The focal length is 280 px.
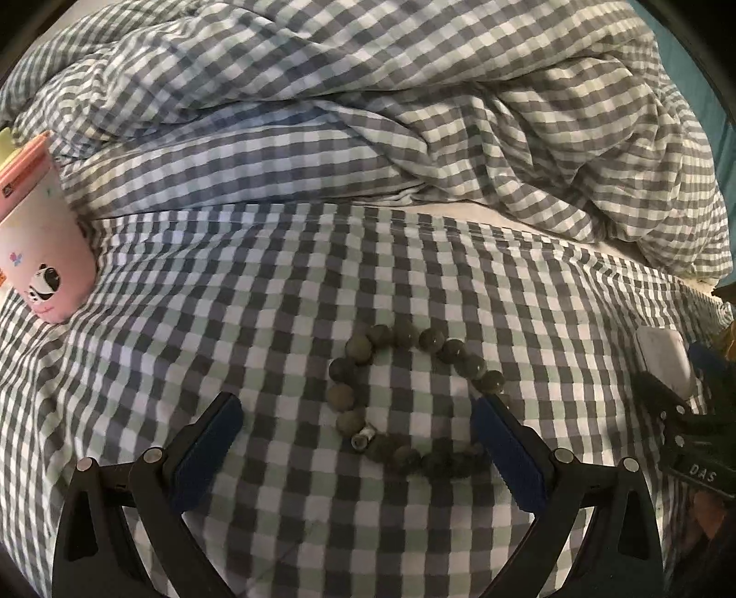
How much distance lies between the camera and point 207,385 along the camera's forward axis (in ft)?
0.36

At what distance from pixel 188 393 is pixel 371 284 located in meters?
0.11

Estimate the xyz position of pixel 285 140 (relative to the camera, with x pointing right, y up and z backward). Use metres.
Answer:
(-0.048, 0.117, -0.160)

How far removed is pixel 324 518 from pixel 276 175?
0.20 m

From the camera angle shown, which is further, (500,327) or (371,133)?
(371,133)

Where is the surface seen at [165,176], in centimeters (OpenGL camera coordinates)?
(-14.1, 10.2, -15.5)

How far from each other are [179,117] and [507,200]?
0.26 m

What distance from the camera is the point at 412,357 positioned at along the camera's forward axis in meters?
0.13

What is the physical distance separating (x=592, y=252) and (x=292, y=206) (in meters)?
0.25

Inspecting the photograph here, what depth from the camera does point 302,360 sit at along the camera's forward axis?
0.12m

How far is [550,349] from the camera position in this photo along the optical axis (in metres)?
0.13

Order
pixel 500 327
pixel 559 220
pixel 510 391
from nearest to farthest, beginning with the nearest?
1. pixel 510 391
2. pixel 500 327
3. pixel 559 220

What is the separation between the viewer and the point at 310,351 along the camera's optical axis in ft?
0.41

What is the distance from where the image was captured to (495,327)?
13.8 cm

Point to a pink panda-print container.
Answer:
[42, 239]

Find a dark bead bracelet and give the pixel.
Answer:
(405,396)

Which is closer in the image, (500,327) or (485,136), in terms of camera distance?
(500,327)

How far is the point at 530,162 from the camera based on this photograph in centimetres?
18.1

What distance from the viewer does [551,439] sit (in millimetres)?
102

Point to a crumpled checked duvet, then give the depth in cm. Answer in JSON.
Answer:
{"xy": [414, 115], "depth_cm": 15.9}
